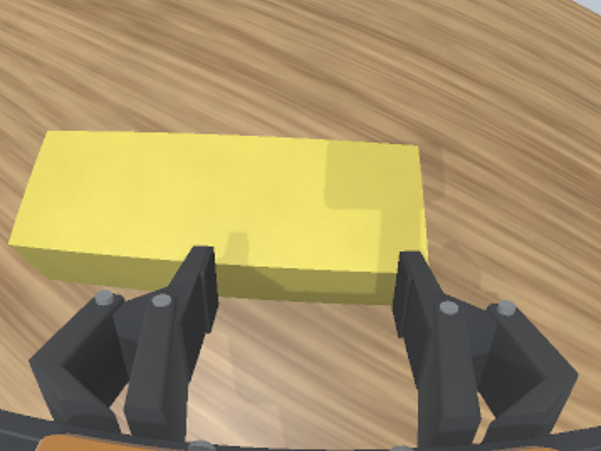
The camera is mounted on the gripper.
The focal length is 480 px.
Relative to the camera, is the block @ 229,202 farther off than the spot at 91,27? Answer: No.
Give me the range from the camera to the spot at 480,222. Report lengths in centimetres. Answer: Approximately 22.5 centimetres.
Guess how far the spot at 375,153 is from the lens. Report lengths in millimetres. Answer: About 192 millimetres.
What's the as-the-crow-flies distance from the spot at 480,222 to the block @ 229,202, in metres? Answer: Straight line: 0.124 metres.
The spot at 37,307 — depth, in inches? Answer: The depth is 7.8 inches.
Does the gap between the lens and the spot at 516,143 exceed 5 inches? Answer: Yes.
